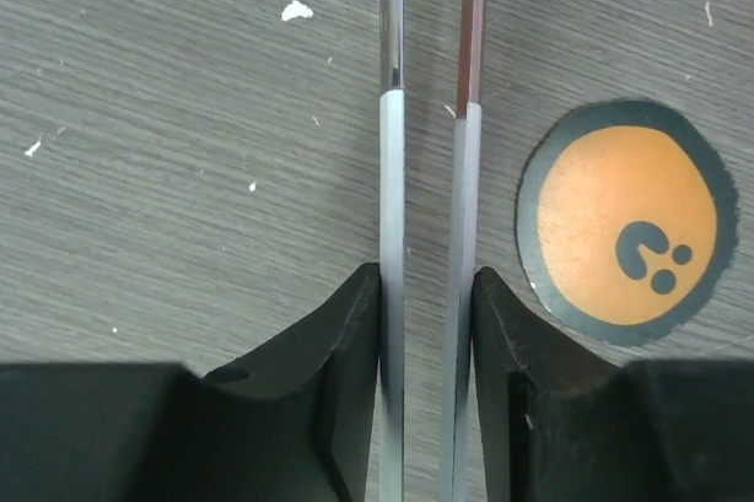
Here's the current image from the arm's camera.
Side to side, the width of the orange coaster at column 628, row 198 is about 3.2 in.
